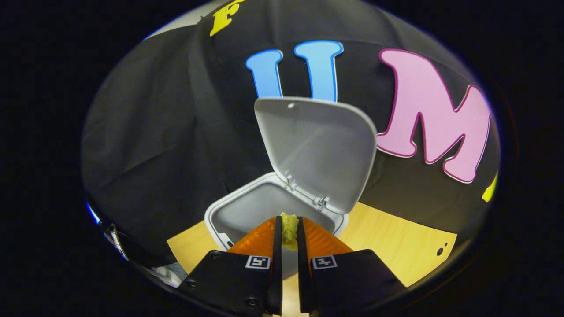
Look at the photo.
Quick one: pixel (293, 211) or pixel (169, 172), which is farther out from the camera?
Pixel (169, 172).

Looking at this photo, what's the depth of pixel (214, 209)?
24.9 cm.

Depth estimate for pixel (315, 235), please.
10.2 cm.

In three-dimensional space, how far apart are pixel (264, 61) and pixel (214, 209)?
51.4 cm.

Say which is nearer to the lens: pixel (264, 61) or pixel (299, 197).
Pixel (299, 197).

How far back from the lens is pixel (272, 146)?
29.0 cm.

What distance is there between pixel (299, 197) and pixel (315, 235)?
19.6 cm.

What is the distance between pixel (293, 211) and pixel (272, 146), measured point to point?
19.2 cm.

